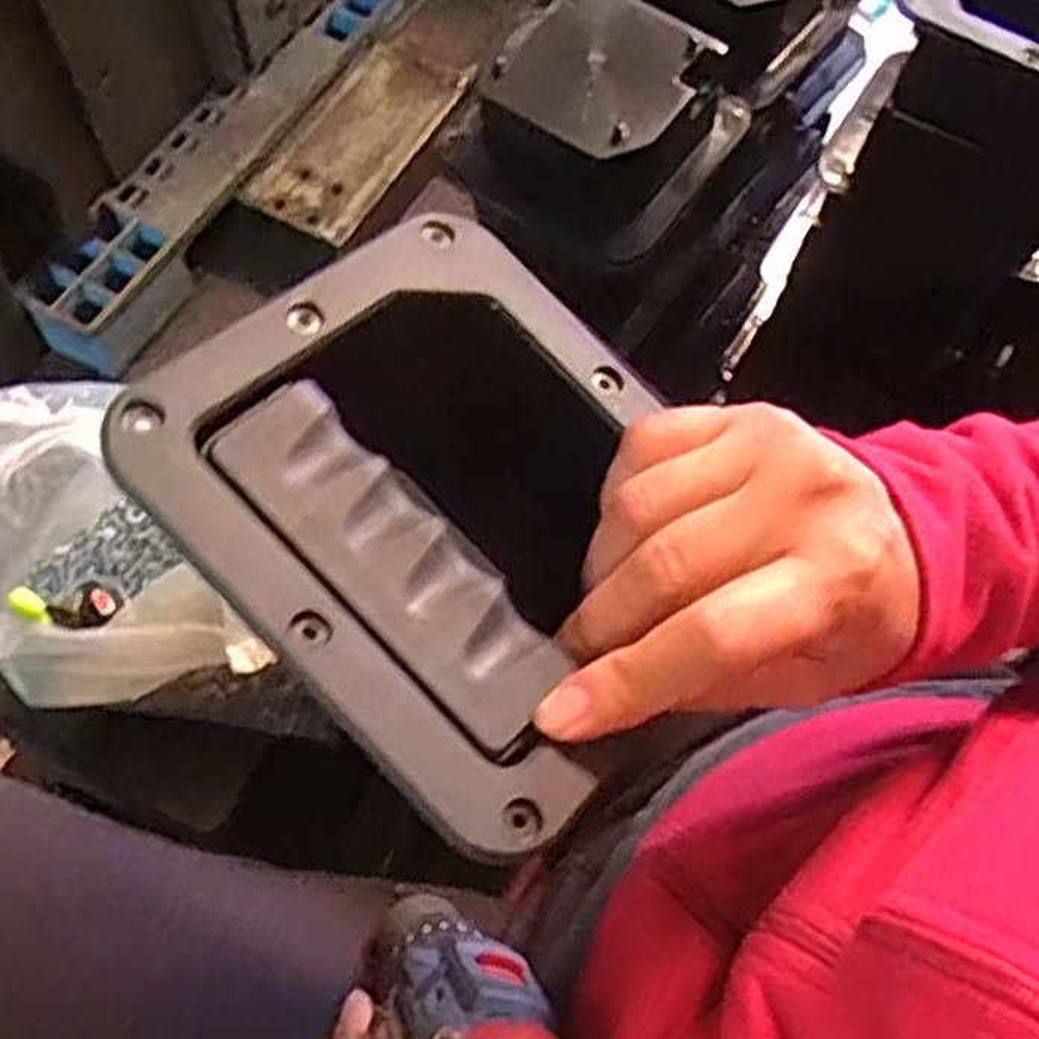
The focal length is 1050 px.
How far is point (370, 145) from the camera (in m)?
1.095
